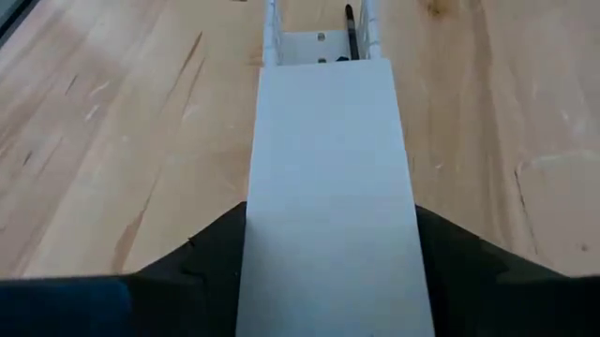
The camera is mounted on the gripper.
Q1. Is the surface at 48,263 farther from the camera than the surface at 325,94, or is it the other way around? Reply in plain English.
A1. The surface at 48,263.

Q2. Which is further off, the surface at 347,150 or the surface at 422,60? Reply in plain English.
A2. The more distant is the surface at 422,60.

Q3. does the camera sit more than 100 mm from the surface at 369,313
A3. no

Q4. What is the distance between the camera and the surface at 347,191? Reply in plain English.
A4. Approximately 86 mm.

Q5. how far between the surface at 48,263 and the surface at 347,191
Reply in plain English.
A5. I'd say 131 mm.

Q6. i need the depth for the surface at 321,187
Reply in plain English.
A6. It's roughly 87 mm from the lens.

